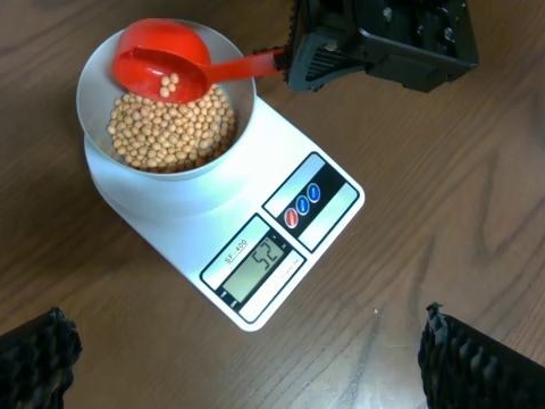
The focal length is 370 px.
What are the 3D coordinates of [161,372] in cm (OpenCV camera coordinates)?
(-8.4, 12.7, 27.3)

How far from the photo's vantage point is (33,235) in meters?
0.29

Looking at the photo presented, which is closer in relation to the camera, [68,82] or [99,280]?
[99,280]

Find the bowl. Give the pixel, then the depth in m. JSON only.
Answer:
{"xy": [168, 134], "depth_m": 0.270}

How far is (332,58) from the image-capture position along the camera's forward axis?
0.722 feet

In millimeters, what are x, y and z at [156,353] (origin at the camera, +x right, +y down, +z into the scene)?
(-89, 114, 276)

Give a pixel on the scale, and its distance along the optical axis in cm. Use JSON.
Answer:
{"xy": [275, 143], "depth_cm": 31.0}

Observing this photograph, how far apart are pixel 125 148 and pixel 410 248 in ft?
0.81

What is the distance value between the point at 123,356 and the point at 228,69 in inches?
8.73

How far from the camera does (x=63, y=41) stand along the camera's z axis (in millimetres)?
338

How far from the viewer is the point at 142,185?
0.27 meters

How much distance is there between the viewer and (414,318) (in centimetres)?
30.9

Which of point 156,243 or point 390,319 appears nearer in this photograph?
point 156,243

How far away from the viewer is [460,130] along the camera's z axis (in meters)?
0.36

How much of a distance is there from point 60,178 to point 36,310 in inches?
4.26

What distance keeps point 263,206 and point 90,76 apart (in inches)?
6.17

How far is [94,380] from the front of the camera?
265mm

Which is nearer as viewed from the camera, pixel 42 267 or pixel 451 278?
pixel 42 267

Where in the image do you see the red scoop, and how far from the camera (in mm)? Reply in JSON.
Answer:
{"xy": [162, 57], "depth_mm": 234}

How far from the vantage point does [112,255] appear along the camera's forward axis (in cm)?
29.1
